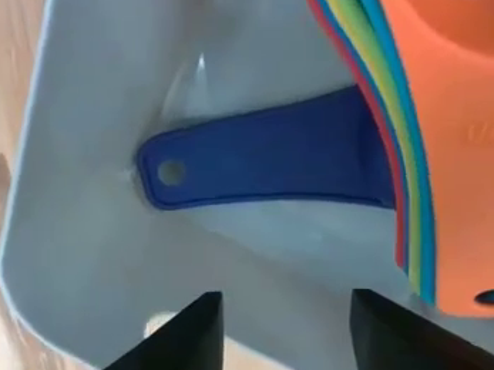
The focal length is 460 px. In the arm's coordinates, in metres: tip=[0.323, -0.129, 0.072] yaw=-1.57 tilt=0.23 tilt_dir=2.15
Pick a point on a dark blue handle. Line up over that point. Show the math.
Dark blue handle: pixel (299, 150)
Spot straight below the gripper: (306, 197)
Offset right in the picture ≈ -0.003 m
Offset up in the picture ≈ 0.018 m
Picture right, in the arm's axes = (cos(yaw), sin(yaw)) = (cos(-1.57), sin(-1.57)) = (0.001, -1.000)
Picture up, in the arm's axes = (-sin(yaw), cos(yaw)) = (1.000, 0.001)
Move = offset right × picture right + offset up × picture up = -0.003 × (0.001, -1.000) + 0.018 × (1.000, 0.001) = (0.018, 0.003) m
Goal = tip + move = (0.323, -0.129) + (0.018, 0.003) = (0.341, -0.126) m
Distance to move = √(0.018² + 0.003²) = 0.018 m
Lined up before moving (within 0.02 m)? 0.018 < 0.02, so yes
